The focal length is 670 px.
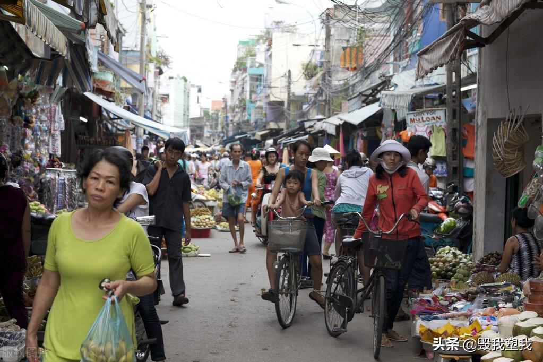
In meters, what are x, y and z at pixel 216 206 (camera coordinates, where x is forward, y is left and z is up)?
(19.67, 1.61, -0.74)

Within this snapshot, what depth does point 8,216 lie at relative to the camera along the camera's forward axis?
18.1 feet

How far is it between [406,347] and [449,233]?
478 cm

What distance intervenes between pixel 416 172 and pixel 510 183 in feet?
11.8

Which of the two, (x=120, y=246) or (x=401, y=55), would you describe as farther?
(x=401, y=55)

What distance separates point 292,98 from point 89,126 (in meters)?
34.6

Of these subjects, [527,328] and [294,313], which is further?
[294,313]

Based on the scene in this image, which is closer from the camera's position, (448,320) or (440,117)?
(448,320)

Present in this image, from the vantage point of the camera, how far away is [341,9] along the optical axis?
30.1ft

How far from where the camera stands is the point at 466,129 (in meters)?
13.7

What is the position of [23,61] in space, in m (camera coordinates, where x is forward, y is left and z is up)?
(9.80, 3.61, 1.73)

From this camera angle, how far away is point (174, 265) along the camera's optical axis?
810cm

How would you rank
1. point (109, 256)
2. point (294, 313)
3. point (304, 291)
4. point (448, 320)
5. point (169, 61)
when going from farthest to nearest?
1. point (169, 61)
2. point (304, 291)
3. point (294, 313)
4. point (448, 320)
5. point (109, 256)

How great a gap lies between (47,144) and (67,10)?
2584mm

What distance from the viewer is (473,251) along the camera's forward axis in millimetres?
10273

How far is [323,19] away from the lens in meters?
19.2

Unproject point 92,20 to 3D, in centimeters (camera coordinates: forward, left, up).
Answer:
(673, 179, 160)

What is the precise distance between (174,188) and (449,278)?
402 centimetres

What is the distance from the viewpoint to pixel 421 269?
755 centimetres

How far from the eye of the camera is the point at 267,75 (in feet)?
225

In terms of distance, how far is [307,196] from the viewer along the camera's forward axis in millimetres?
8617

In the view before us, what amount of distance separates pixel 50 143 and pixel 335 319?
7275mm

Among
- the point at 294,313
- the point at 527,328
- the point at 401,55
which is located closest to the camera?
the point at 527,328
